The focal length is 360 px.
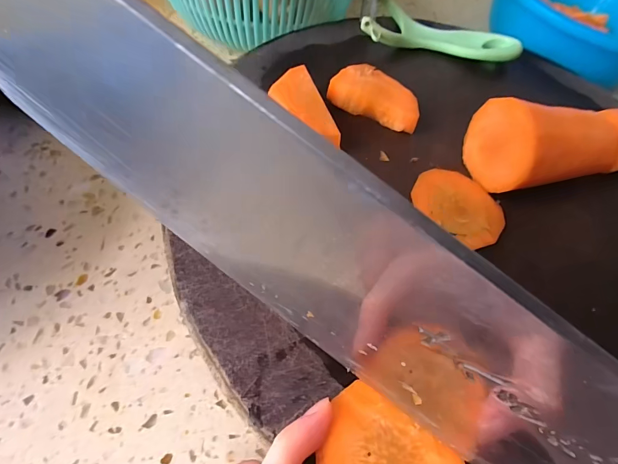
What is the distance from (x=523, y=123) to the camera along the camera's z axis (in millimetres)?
166

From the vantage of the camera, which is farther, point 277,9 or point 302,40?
point 277,9

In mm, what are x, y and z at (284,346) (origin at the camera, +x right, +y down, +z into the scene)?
(-9, 44, 143)

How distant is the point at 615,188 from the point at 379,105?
0.516 feet

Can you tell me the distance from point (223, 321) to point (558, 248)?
0.560ft

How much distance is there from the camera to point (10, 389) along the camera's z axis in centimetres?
16.6

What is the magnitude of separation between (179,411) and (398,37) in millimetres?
260

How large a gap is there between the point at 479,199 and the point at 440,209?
26 mm

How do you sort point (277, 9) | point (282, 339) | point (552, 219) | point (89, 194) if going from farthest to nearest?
point (277, 9) → point (89, 194) → point (552, 219) → point (282, 339)

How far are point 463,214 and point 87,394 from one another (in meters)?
0.19

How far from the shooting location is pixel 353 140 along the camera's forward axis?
20.5cm

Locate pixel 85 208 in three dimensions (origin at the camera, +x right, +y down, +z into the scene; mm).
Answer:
(-123, -13, 216)

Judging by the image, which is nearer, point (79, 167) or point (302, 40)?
point (79, 167)

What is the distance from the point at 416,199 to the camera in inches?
7.24

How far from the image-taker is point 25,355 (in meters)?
0.17

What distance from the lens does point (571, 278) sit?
172mm

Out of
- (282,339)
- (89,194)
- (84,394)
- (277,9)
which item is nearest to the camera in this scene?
(282,339)

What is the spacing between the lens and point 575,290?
0.17m

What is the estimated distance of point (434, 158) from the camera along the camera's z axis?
0.21 metres

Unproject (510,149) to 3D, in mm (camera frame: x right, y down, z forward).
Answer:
(102, -42, 176)

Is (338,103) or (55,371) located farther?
(338,103)

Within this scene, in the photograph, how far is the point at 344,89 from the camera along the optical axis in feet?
0.69
